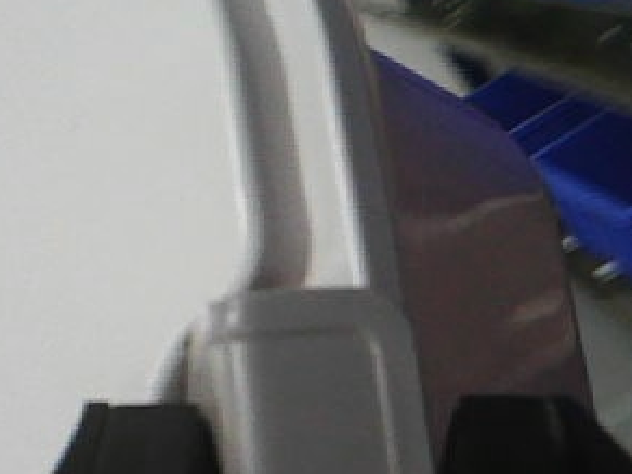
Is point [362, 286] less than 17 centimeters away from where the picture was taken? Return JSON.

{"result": true}

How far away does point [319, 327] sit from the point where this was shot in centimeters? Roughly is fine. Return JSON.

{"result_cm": 10}

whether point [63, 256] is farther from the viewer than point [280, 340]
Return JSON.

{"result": true}

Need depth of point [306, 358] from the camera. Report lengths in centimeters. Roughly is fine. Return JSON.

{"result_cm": 10}

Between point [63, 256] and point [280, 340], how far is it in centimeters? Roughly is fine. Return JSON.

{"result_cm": 6}

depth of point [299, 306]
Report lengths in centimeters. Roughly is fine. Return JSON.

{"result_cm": 10}

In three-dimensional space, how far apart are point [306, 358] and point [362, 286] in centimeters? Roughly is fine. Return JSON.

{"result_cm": 1}

